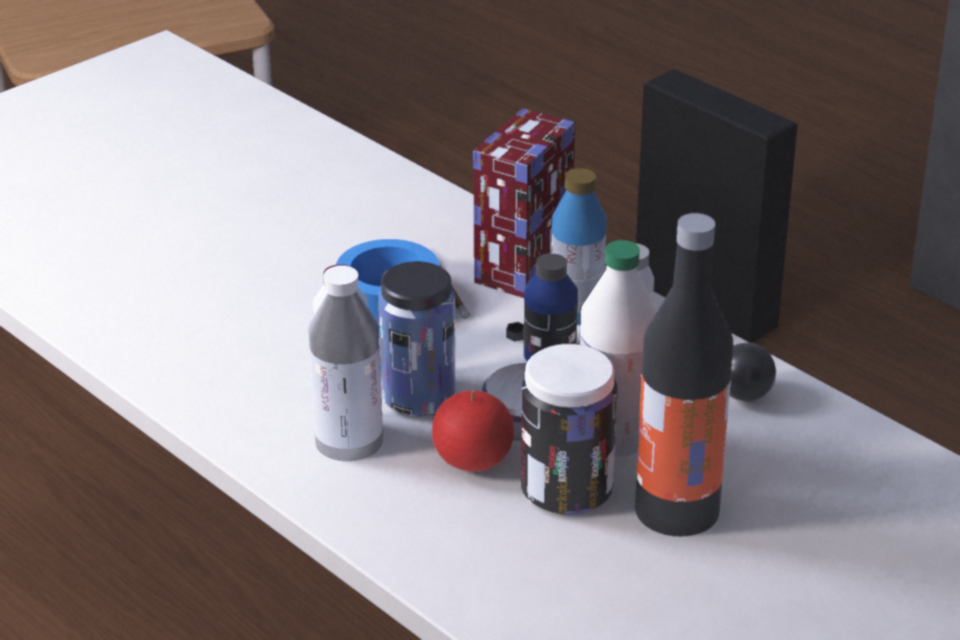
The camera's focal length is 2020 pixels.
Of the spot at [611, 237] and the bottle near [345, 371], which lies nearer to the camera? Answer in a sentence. The spot at [611, 237] and the bottle near [345, 371] differ in depth, and the closer of them is the bottle near [345, 371].
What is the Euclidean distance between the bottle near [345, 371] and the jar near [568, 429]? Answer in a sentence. A string stretched from the bottle near [345, 371] to the jar near [568, 429] would measure 0.21 m.
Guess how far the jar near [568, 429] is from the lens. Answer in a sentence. The picture puts the jar near [568, 429] at a depth of 1.75 m.
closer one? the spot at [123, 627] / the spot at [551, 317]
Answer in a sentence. Between the spot at [123, 627] and the spot at [551, 317], the lens is nearest to the spot at [551, 317].
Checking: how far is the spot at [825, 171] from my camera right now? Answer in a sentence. The depth of the spot at [825, 171] is 3.86 m.
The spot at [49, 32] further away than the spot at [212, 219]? yes
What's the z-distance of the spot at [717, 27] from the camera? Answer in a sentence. The distance from the camera to the spot at [717, 27] is 4.37 m.
